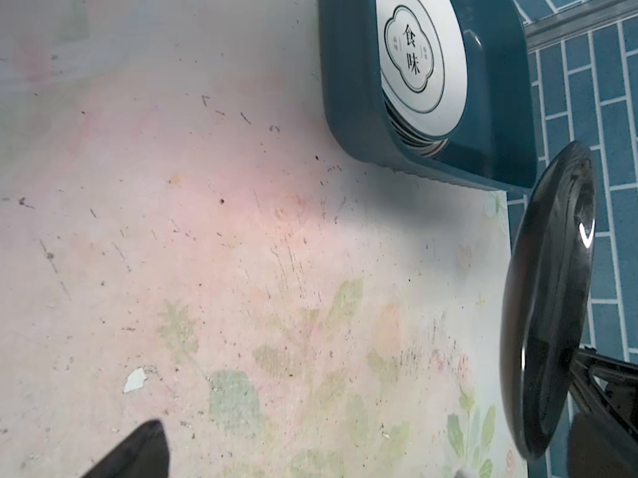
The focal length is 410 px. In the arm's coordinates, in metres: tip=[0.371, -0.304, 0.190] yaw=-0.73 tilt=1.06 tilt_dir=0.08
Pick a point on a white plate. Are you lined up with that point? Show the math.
White plate: pixel (420, 39)
Where the gripper would land if lowered straight down: (86, 364)
Error right in the picture ≈ 0.245 m
Error up in the picture ≈ 0.263 m
Picture right, in the arm's axes = (cos(yaw), sin(yaw)) = (cos(-0.73), sin(-0.73)) = (0.745, -0.667)
Picture up, in the arm's axes = (-sin(yaw), cos(yaw)) = (0.667, 0.745)
Move = error right * picture right + error up * picture up = 0.245 * (0.745, -0.667) + 0.263 * (0.667, 0.745) = (0.358, 0.033) m
New position = tip + move = (0.371, -0.304) + (0.358, 0.033) = (0.729, -0.271) m
Distance to move = sqrt(0.358^2 + 0.033^2) = 0.360 m
Lined up (within 0.02 m)? 0.360 >= 0.02, so no
